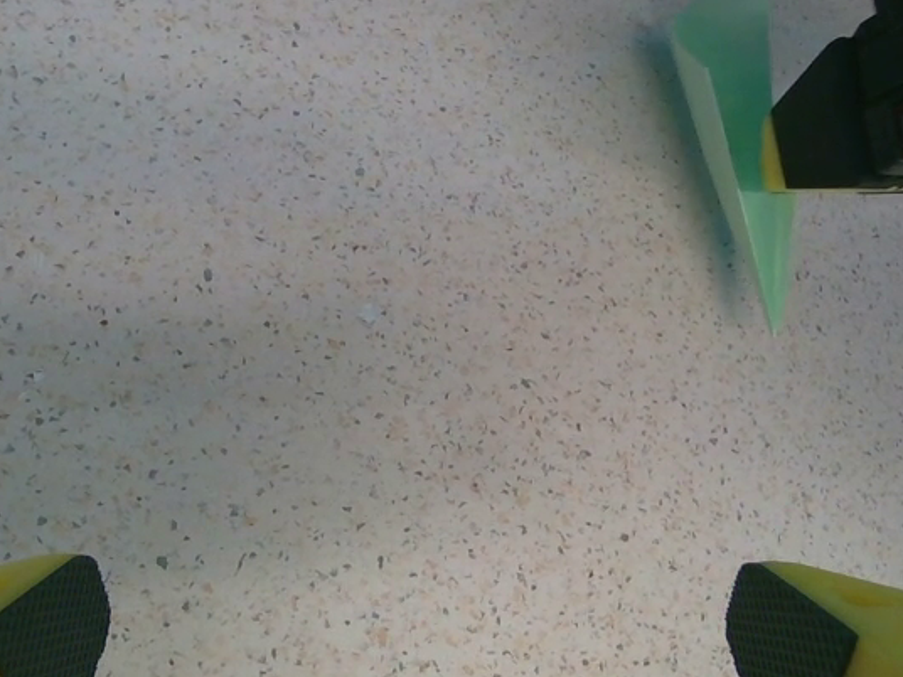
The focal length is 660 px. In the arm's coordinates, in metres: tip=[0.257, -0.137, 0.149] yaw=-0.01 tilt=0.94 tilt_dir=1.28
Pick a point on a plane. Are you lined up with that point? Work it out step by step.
Plane: pixel (742, 132)
Spot straight below the gripper: (269, 617)
Error right in the picture ≈ 0.211 m
Error up in the picture ≈ 0.230 m
Picture right, in the arm's axes = (cos(yaw), sin(yaw)) = (cos(-0.01), sin(-0.01)) = (1.000, -0.010)
Picture up, in the arm's axes = (-sin(yaw), cos(yaw)) = (0.010, 1.000)
Move = error right * picture right + error up * picture up = 0.211 * (1.000, -0.010) + 0.230 * (0.010, 1.000) = (0.213, 0.228) m
Goal = tip + move = (0.257, -0.137) + (0.213, 0.228) = (0.470, 0.091) m
Distance to move = sqrt(0.213^2 + 0.228^2) = 0.312 m
Lined up (within 0.02 m)? 0.312 >= 0.02, so no
